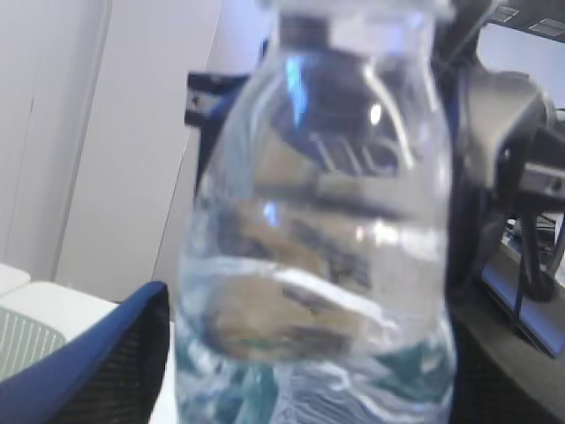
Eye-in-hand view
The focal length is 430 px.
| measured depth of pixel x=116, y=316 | 0.1 m |
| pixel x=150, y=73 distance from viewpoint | 1.8 m |
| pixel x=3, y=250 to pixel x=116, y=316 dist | 1.8 m |
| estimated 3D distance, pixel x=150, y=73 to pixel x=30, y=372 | 1.9 m |
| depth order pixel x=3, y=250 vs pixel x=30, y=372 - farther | Pixel x=3, y=250 |
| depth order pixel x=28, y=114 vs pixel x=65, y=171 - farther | Pixel x=65, y=171 |
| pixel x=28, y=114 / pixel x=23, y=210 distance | 0.4 m |
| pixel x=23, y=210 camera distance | 1.6 m |
